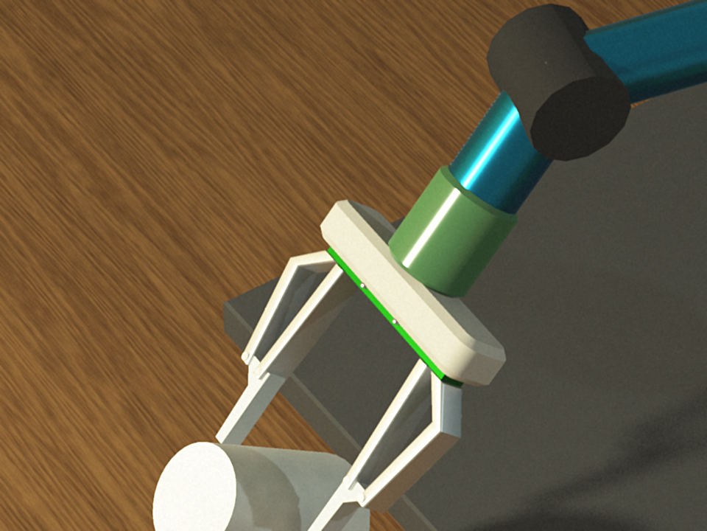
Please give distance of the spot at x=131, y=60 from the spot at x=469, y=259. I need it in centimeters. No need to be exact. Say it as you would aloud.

One hundred ninety-three centimetres.

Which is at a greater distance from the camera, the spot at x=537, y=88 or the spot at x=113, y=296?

The spot at x=113, y=296.

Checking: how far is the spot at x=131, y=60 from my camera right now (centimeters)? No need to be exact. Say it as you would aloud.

Three hundred forty-nine centimetres.

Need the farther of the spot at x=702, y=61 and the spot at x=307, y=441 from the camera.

The spot at x=307, y=441.

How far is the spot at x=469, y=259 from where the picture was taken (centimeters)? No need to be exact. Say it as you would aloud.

One hundred sixty centimetres.

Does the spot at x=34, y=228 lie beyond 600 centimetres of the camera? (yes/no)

No.

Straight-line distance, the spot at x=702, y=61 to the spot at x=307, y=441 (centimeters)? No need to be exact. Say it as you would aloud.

One hundred fifty-four centimetres.

